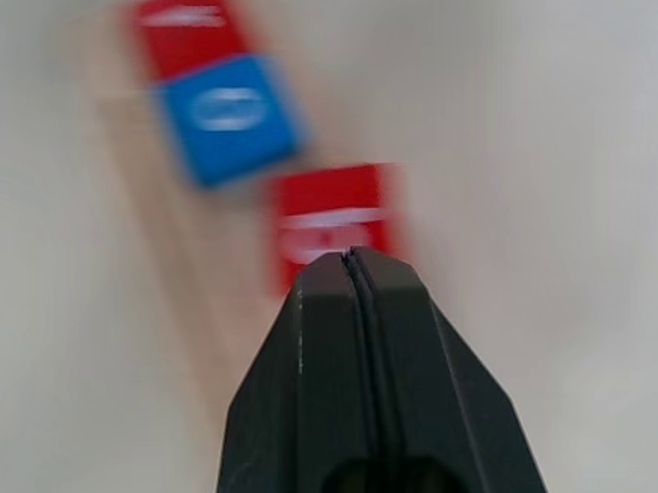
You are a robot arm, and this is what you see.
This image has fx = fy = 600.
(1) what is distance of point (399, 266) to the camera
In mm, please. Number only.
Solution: 87
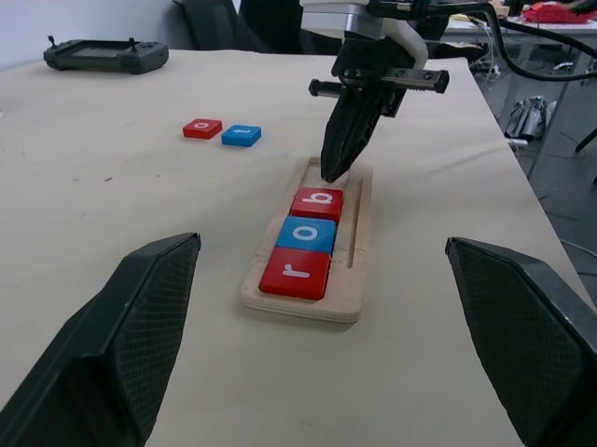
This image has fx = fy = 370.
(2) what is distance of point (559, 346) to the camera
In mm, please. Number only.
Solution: 61
